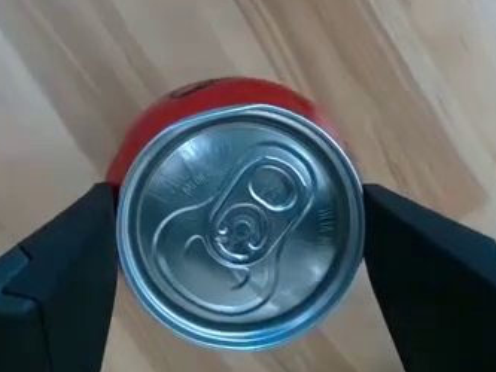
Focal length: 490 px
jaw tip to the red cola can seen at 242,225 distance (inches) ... 0.2
